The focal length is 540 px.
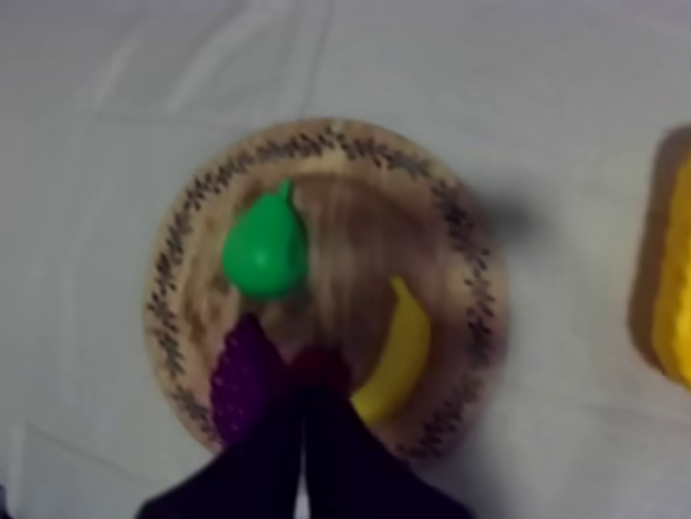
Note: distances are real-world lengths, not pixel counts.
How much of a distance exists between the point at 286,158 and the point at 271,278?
0.11m

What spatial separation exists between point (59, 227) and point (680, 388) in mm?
603

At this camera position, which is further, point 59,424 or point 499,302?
point 59,424

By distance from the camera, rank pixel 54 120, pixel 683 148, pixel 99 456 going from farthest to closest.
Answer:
pixel 54 120 → pixel 99 456 → pixel 683 148

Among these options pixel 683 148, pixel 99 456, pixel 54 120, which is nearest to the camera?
pixel 683 148

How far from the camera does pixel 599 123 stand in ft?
1.36

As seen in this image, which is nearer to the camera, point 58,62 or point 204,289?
point 204,289

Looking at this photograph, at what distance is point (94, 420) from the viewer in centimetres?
46.6

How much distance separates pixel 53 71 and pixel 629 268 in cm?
62.0

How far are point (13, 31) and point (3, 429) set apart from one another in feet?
1.60

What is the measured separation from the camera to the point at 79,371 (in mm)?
474

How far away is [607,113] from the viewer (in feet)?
1.36

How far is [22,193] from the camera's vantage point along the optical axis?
507mm

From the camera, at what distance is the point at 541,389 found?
401 mm

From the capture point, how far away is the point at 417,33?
45.0 cm

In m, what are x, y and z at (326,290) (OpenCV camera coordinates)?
(-0.016, 0.025, 0.439)

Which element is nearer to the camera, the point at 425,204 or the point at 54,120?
the point at 425,204

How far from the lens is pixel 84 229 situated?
1.601ft

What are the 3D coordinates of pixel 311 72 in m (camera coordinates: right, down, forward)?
(-0.030, -0.169, 0.463)

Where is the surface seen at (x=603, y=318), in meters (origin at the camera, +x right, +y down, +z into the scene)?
(0.210, 0.047, 0.399)

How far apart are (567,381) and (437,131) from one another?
232mm

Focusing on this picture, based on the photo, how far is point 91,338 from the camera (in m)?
0.47

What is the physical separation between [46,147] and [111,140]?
90 mm
